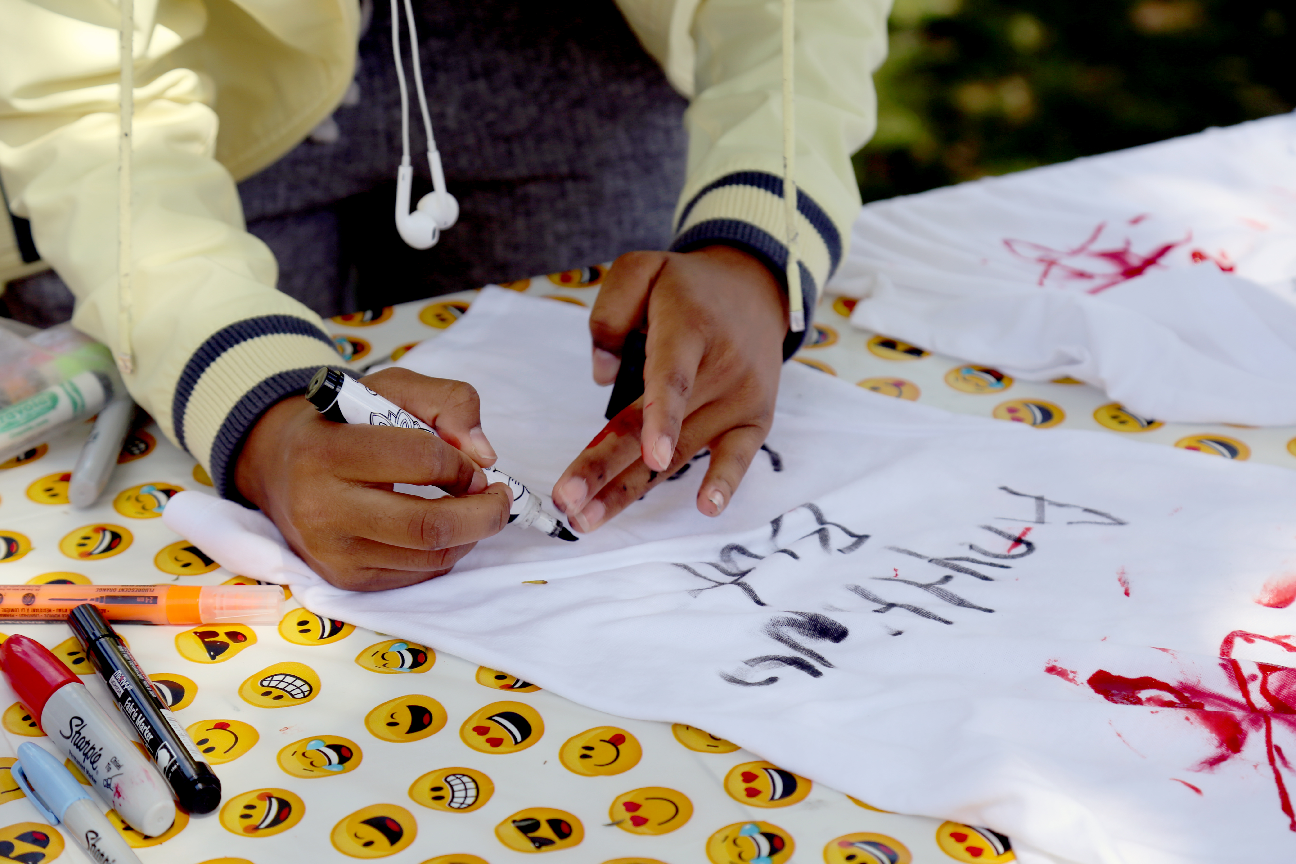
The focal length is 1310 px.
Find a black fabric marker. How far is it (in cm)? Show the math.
Location: (148, 713)
Endpoints: (78, 606), (210, 811)
Span in the image = sqrt((210 - 78)^2 + (811 - 606)^2) = 244 px
True span: about 11.5 cm
Depth = focal length * true span / span in the image = 1310 * 11.5 / 244 = 61.7 cm
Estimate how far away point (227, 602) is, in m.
0.695
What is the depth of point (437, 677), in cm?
66.2
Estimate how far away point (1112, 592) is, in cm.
68.5
